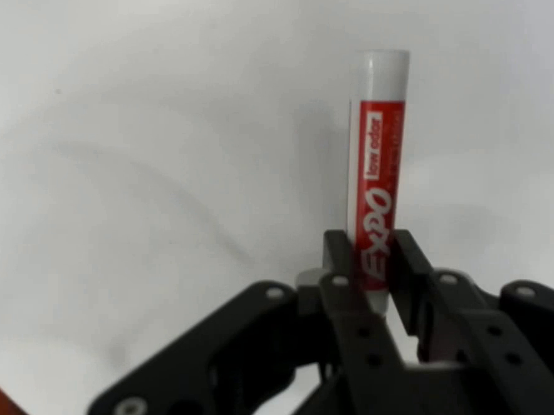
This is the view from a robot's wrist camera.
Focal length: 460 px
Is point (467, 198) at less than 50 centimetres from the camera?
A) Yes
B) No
A)
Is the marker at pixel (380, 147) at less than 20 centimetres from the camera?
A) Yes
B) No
A)
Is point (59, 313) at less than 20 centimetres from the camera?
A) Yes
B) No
B)
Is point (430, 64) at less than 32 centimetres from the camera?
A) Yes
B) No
A)
